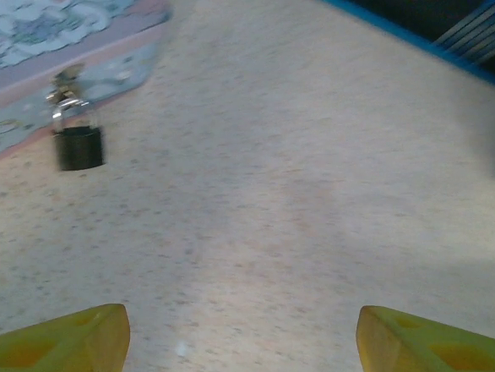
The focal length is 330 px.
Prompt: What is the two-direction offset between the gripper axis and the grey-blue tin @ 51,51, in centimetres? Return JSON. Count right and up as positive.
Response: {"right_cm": -10.6, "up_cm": 6.6}

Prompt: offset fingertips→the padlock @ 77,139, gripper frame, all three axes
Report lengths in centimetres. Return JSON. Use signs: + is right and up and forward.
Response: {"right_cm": -11.2, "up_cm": 1.0, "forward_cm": 14.6}

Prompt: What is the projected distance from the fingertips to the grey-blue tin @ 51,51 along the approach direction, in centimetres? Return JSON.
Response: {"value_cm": 12.8}

